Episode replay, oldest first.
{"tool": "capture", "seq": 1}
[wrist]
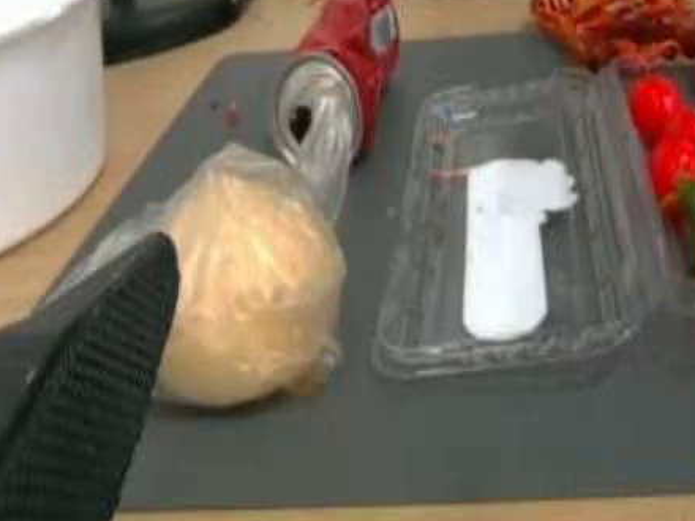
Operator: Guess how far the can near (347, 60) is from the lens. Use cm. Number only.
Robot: 42.6
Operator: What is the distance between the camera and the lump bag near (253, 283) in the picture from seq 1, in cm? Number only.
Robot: 28.4
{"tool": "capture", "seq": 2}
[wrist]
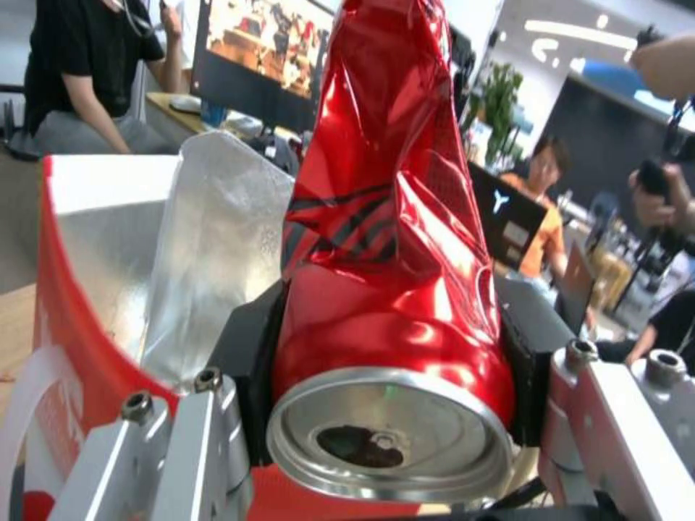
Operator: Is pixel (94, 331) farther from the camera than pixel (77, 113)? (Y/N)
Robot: N.
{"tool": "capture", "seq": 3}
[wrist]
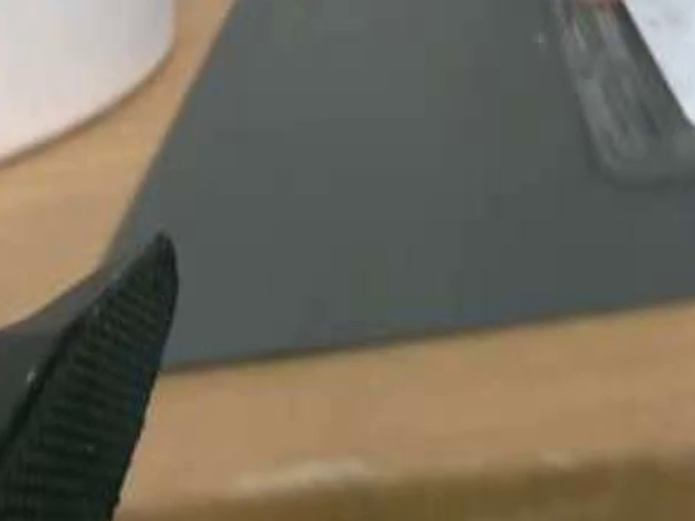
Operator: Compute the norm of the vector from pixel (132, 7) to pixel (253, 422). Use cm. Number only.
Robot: 20.6
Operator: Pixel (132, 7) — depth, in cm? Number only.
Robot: 35.0
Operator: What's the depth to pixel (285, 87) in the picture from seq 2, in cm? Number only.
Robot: 134.7
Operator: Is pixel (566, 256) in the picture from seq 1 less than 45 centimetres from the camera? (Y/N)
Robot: Y.
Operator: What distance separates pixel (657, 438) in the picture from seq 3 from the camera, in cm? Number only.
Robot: 16.7
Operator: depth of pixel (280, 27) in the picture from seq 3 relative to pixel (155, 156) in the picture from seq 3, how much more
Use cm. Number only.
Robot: 9.5
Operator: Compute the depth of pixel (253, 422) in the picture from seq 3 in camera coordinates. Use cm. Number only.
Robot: 19.4
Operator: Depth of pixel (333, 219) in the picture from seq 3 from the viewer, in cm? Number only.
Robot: 25.5
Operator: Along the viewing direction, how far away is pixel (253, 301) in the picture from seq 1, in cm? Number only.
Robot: 28.3
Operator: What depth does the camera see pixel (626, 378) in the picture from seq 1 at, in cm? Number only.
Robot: 27.8
